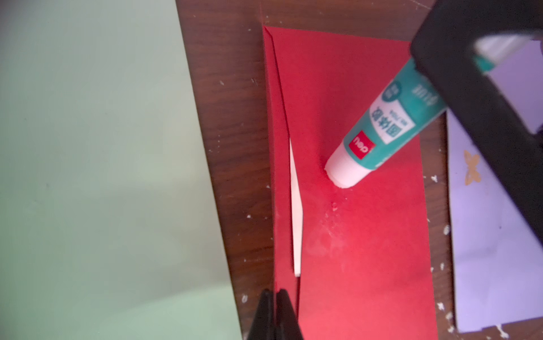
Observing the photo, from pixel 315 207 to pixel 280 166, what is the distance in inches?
1.24

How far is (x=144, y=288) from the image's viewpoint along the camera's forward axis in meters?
0.10

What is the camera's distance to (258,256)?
0.365 ft

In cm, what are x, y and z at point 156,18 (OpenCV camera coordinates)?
(-6.4, -8.6, 10.6)

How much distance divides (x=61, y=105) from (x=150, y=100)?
40 millimetres

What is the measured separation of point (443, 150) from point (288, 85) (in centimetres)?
12.6

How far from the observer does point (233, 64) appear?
113 millimetres

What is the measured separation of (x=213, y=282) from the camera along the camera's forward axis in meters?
0.10

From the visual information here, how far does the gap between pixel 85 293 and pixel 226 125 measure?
0.10 meters

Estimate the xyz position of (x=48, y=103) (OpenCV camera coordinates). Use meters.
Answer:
(-0.110, -0.037, 0.093)

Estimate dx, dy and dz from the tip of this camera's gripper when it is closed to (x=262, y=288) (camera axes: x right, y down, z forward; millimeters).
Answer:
(-6, 6, 16)

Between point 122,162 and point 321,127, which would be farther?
point 321,127

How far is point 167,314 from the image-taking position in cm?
9.9

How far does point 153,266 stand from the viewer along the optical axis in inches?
3.91

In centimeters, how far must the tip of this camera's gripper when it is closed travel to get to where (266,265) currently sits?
1.8

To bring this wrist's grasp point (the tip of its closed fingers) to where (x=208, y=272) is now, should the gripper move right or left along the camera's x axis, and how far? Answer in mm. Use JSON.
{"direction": "left", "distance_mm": 35}

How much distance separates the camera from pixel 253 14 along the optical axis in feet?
0.38

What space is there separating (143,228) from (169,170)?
31 mm

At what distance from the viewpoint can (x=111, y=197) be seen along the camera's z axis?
0.318 ft

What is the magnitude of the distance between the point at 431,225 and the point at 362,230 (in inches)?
2.32

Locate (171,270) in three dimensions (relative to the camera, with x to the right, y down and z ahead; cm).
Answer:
(-5.4, 4.2, 10.1)

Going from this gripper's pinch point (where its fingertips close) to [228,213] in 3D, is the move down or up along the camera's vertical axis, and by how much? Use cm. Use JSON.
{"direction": "up", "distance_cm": 3.5}

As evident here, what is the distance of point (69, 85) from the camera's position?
0.10 metres
